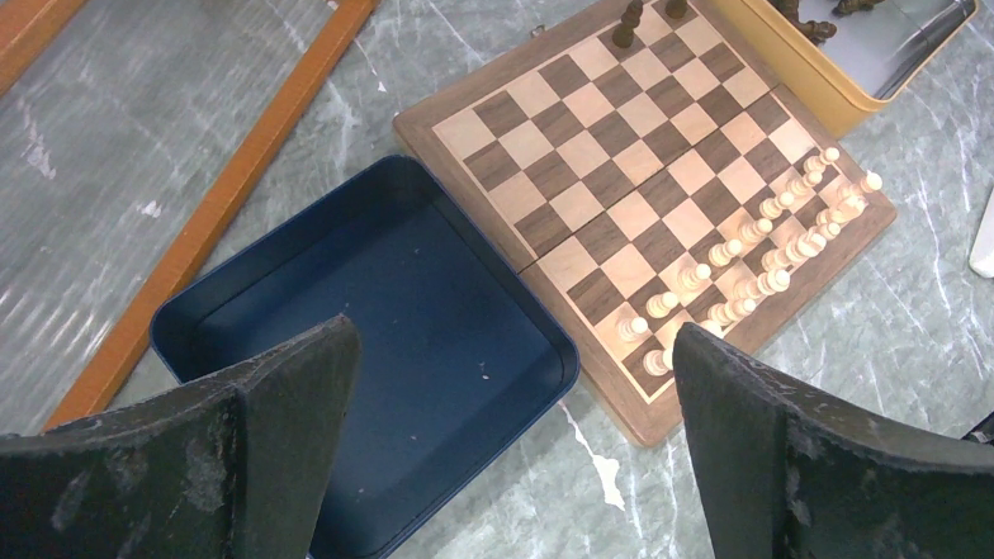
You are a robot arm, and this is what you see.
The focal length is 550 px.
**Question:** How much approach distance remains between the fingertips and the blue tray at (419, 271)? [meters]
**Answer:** 0.156 meters

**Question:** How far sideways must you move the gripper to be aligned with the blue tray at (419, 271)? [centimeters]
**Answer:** 7.7 centimeters to the left

